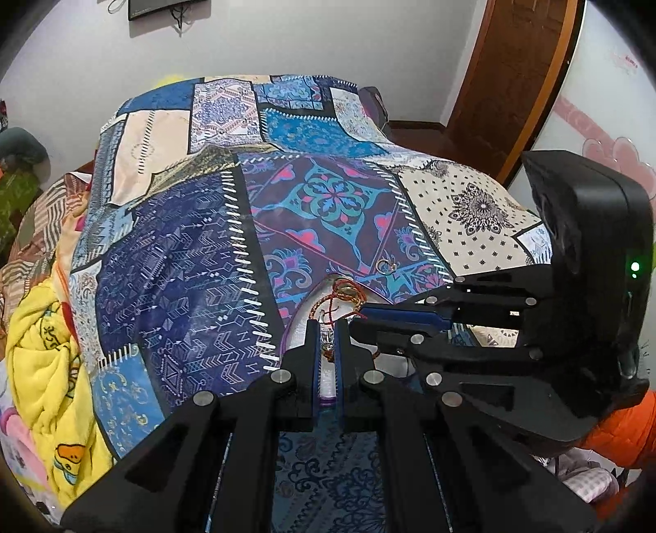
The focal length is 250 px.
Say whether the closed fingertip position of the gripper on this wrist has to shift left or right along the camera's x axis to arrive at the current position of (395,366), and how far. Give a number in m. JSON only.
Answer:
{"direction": "right", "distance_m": 0.044}

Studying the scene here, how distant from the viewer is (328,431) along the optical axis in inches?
5.68

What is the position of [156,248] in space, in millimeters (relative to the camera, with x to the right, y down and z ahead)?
(-171, -16, 206)

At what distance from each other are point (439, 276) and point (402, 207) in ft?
0.33

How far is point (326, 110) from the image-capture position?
617 millimetres

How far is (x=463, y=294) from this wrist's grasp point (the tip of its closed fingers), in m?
0.08

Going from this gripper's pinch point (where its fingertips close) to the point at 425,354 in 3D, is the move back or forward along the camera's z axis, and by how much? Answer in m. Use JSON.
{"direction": "back", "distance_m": 0.023}

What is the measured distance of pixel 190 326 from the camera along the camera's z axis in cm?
18.0

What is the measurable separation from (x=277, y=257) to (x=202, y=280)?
73 mm

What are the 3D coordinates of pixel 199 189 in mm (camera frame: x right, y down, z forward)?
(-146, -84, 249)

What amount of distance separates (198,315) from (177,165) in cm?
35.1

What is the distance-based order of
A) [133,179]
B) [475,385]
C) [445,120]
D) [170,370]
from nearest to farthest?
[475,385] < [170,370] < [133,179] < [445,120]

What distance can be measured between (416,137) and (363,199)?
74.50 inches

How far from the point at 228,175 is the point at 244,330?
0.18 metres

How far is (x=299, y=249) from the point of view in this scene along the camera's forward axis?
24.3 centimetres

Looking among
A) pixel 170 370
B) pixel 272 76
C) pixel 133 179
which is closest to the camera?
pixel 170 370

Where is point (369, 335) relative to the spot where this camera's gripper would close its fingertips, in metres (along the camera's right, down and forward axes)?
(0.024, 0.008, 0.015)

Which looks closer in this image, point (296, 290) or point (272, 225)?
point (296, 290)

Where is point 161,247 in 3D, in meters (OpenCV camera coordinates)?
(-0.164, -0.017, 0.207)

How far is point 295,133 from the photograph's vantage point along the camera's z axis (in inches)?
21.14

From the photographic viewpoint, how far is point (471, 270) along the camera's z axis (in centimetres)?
26.9

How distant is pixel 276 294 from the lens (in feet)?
0.69

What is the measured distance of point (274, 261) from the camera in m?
0.23

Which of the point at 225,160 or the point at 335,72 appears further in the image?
the point at 335,72

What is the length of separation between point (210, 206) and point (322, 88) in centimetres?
60.5

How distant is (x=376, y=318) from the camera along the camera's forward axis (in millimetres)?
150

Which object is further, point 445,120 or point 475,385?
point 445,120
